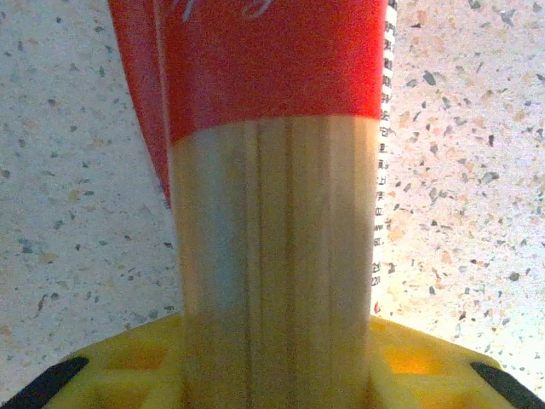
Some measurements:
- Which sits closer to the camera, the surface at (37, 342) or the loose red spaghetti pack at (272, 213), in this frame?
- The loose red spaghetti pack at (272, 213)
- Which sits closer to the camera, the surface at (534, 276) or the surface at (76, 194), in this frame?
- The surface at (76, 194)
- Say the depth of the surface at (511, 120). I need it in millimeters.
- 107 mm
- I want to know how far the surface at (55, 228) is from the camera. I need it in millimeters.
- 93 mm
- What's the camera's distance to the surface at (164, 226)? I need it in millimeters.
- 97 mm
